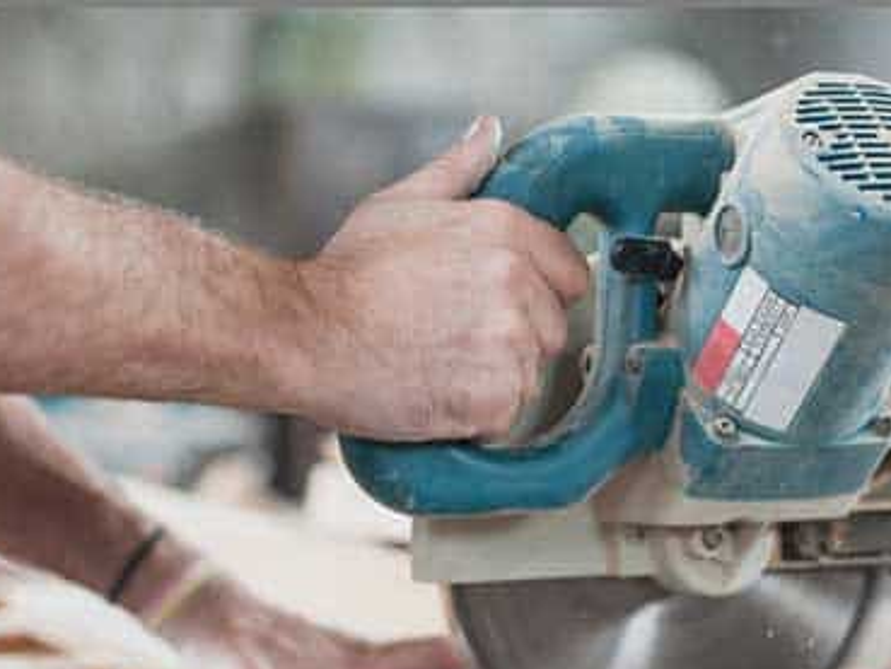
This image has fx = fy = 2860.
<question>How far is the circular saw blade from me, looking through this camera? No need to be exact.</question>
<answer>1.7m.</answer>
